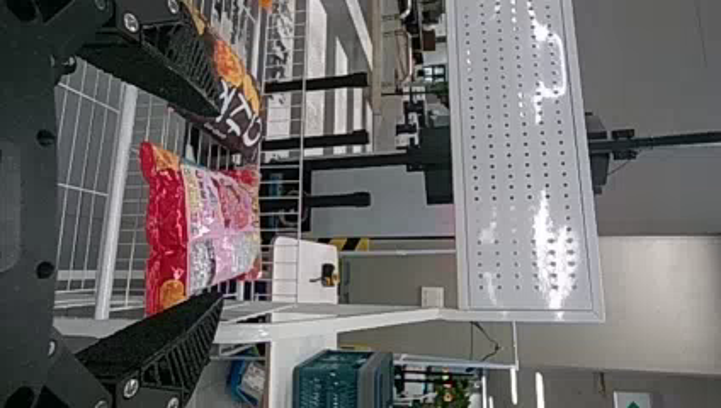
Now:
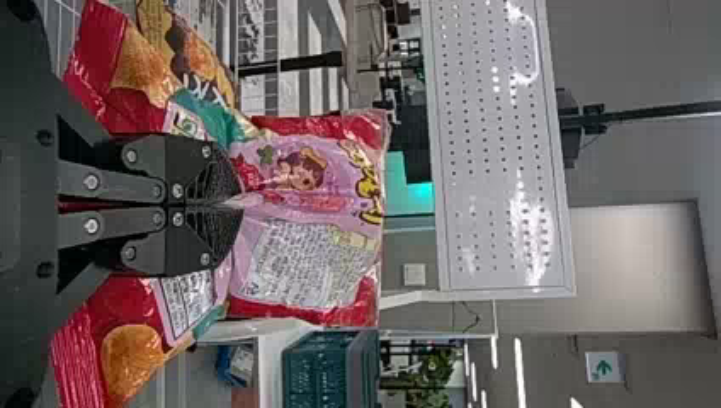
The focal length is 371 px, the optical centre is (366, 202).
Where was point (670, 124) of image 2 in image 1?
[706, 153]
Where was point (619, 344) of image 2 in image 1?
[650, 384]
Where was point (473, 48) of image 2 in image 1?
[499, 64]
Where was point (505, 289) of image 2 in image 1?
[528, 311]
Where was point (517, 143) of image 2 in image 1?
[543, 159]
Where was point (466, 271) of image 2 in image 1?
[487, 290]
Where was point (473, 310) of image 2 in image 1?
[493, 338]
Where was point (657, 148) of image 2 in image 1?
[691, 177]
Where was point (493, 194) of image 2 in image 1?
[517, 211]
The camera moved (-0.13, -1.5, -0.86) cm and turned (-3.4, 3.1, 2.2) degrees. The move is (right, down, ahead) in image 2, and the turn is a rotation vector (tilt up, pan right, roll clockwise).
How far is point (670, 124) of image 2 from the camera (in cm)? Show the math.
In image 1: (706, 153)
Lens distortion: small
With the camera's turn undone = (706, 153) rotated by (3.4, -3.1, -2.2) degrees = (672, 121)
Parallax in y = 121 - 124 = -3 px, too small to triangulate
Depth by eye ≈ 210.7 cm
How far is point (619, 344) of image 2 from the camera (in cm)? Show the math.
In image 1: (650, 384)
Lens distortion: small
With the camera's turn undone = (650, 384) rotated by (3.4, -3.1, -2.2) degrees = (619, 341)
Parallax in y = 341 - 344 = -3 px, too small to triangulate
Depth by eye ≈ 274.9 cm
